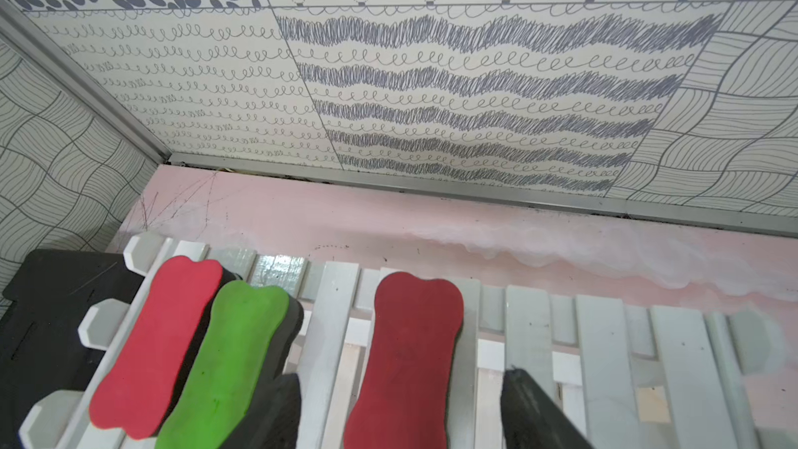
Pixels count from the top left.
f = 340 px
[INFO] gripper tip distance to the green eraser at <257, 317>: 82 mm.
[INFO] the red eraser at <394, 438> position wrt fingertips: 2 mm to the left / 43 mm down / 12 mm forward.
